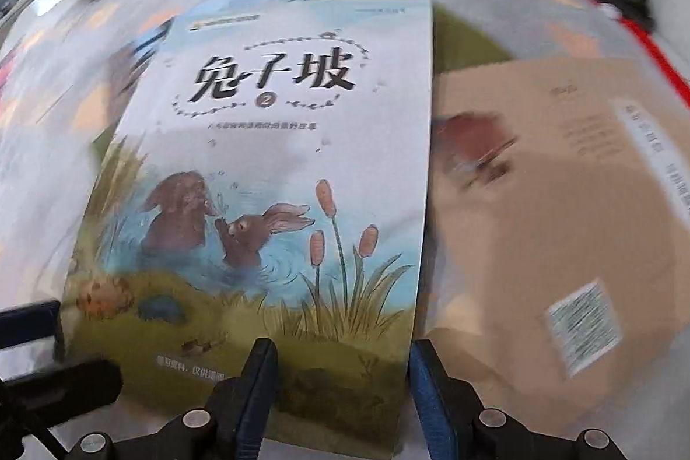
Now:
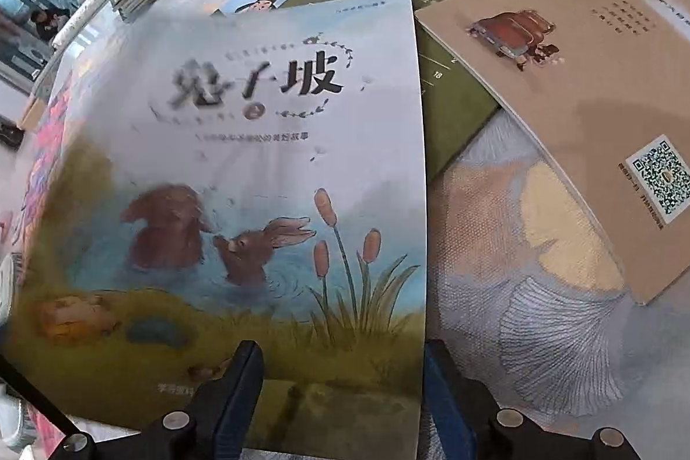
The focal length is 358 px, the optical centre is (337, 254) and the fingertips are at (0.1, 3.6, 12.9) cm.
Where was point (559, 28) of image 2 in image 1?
[522, 141]
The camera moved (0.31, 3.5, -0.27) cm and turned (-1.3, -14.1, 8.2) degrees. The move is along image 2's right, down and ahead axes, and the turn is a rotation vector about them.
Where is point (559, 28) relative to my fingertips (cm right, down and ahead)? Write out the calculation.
In image 1: (522, 141)
Lens distortion: too large to triangulate
Depth ~ 11.0 cm
Right of the camera ~ 9.7 cm
Down from the camera ~ -9.8 cm
From the fingertips = (right, down, depth) - fingertips = (9.7, -9.8, 11.0) - (0.1, 3.6, 12.9) = (9.6, -13.4, -1.9) cm
Between the fingers? no
